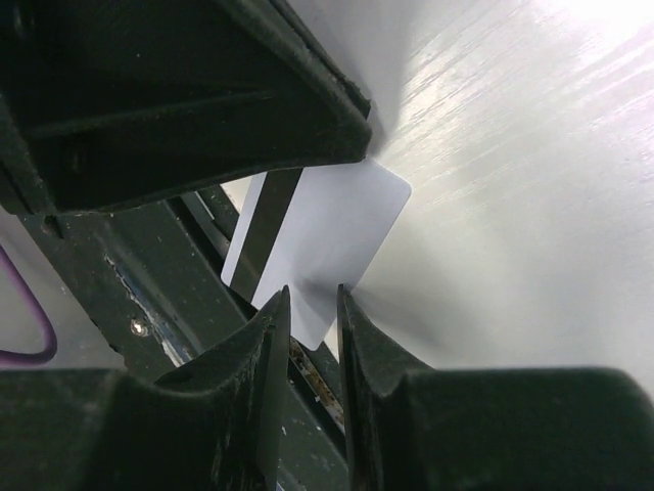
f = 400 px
For this image, determine the depth of the point at (202, 99). I need it in cm.
~8.4 centimetres
Which is the more distant of the point at (330, 98) and the point at (460, 301)?
the point at (460, 301)
Camera-to-point at (133, 271) range? I need it in cm.
~21.2 centimetres
Which lies at a shorter distance from the camera: the point at (638, 351) or the point at (282, 260)?
the point at (638, 351)
How far is the point at (261, 353) from where the picture was taken? I need it in cm.
~9.5 centimetres
The point at (202, 99) is how far from the point at (638, 351)? I need it in cm.
~13.2 centimetres
How much distance lies between the point at (330, 98) and the point at (133, 271), point to point? I need it in cm.
~16.3 centimetres
